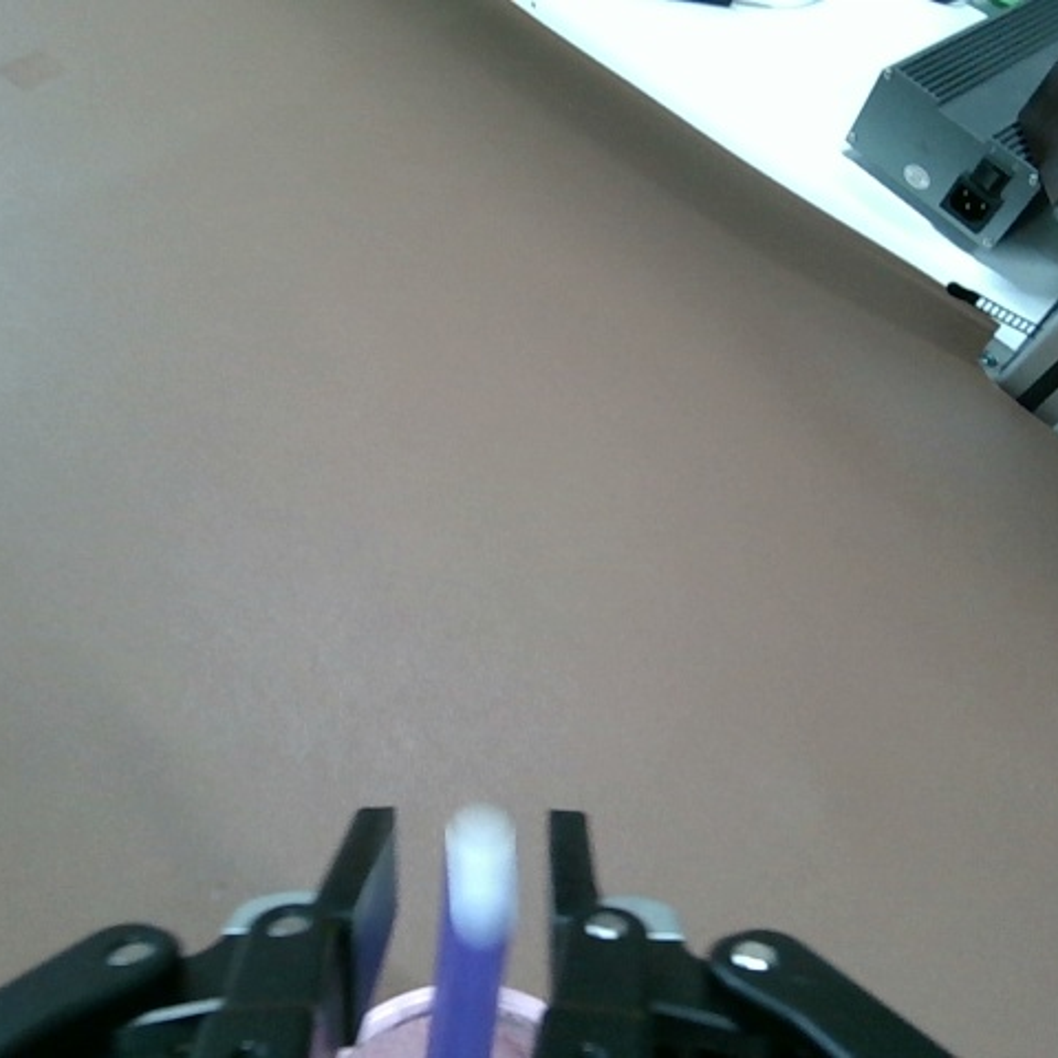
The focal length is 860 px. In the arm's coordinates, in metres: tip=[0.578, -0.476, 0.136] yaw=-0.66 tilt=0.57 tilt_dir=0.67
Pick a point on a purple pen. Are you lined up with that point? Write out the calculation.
Purple pen: at (468, 959)
Where the gripper would land: (469, 861)
Offset right in the picture ~ -0.002 m
Offset up in the picture ~ -0.017 m
Picture right, in the arm's axes = (cos(yaw), sin(yaw)) = (cos(-0.66), sin(-0.66)) = (0.790, -0.613)
Picture up, in the arm's axes = (-sin(yaw), cos(yaw)) = (0.613, 0.790)
Move = offset right * picture right + offset up * picture up = -0.002 * (0.790, -0.613) + (-0.017) * (0.613, 0.790) = (-0.012, -0.012) m
Target = tip + move = (0.578, -0.476) + (-0.012, -0.012) = (0.566, -0.488) m
Distance to move = sqrt((-0.012)**2 + (-0.012)**2) = 0.017 m
Lined up (within 0.02 m)? 0.017 < 0.02, so yes
